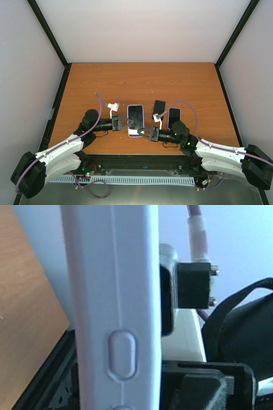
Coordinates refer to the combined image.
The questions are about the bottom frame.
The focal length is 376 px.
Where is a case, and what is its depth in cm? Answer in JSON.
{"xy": [105, 237], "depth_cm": 4.6}
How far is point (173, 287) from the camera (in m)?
0.179
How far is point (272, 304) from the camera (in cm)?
25.8
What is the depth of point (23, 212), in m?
0.712
